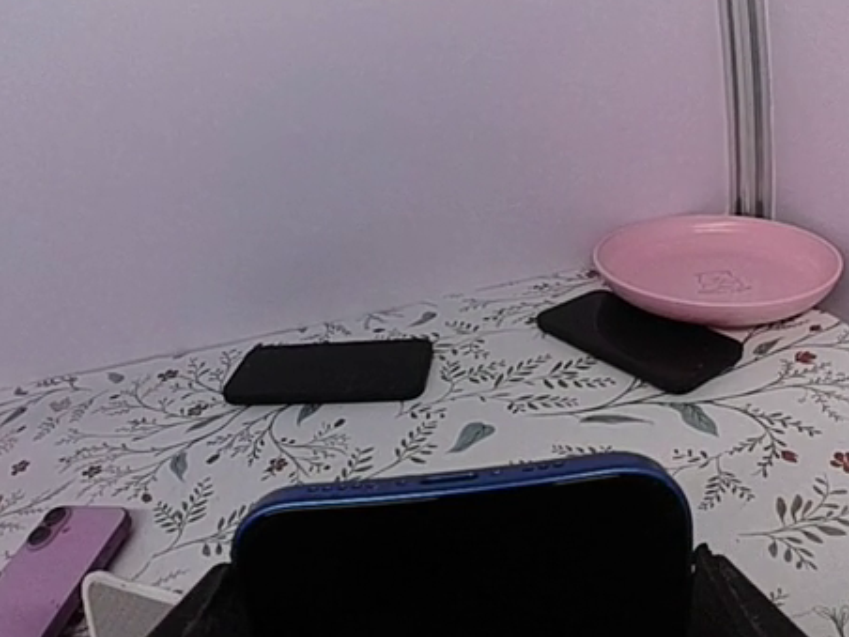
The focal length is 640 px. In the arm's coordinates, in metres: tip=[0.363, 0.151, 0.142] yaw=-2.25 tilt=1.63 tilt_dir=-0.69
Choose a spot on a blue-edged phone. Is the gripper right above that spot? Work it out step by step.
Blue-edged phone: pixel (519, 581)
Spot straight below the gripper: (473, 600)
Error right in the image ≈ 0.008 m
Error up in the image ≈ 0.000 m
Image right, in the arm's axes = (cos(yaw), sin(yaw)) = (cos(-2.25), sin(-2.25)) = (-0.628, -0.778)
Image up, in the arm's axes = (-sin(yaw), cos(yaw)) = (0.778, -0.628)
Move = error right × image right + error up × image up = 0.008 × (-0.628, -0.778) + 0.000 × (0.778, -0.628) = (-0.005, -0.006) m
Target = tip + move = (0.363, 0.151) + (-0.005, -0.006) = (0.358, 0.145) m
Distance to move = √((-0.005)² + (-0.006)²) = 0.008 m
Lined up (within 0.02 m)? 0.008 < 0.02, so yes
